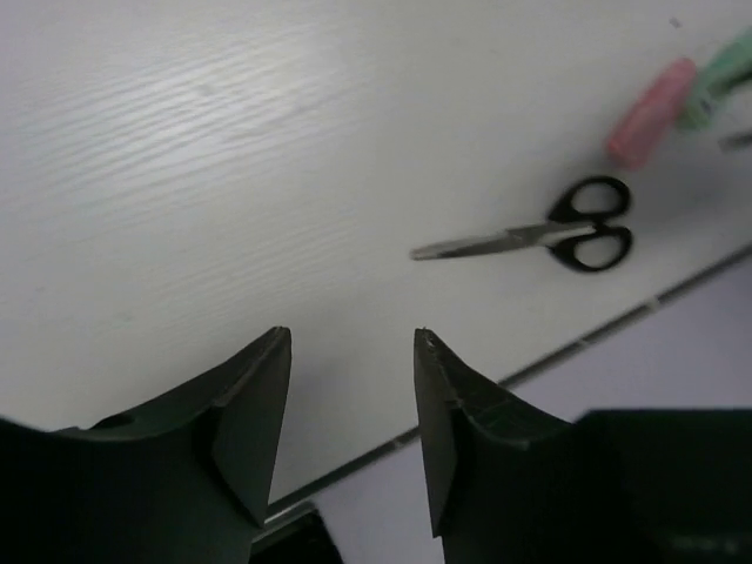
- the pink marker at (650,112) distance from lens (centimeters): 30
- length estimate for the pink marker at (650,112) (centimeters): 8
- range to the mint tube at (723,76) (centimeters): 31
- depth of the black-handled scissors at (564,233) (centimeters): 30
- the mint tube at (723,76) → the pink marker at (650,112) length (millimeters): 68
